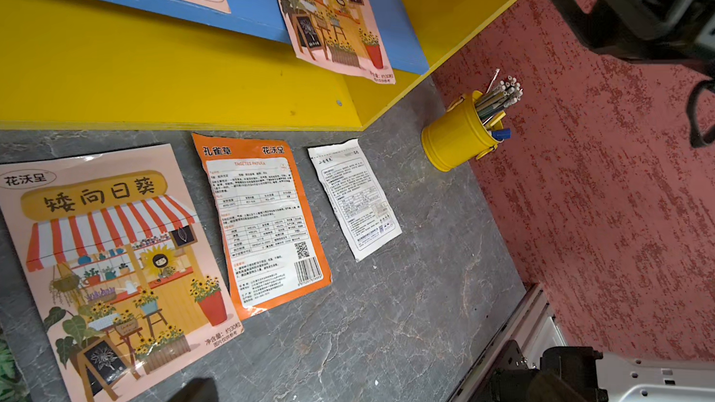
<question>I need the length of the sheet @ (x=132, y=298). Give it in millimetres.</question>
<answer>It comes to about 173 mm.</answer>
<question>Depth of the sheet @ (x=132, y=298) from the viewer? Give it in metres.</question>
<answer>About 0.247 m from the camera.</answer>
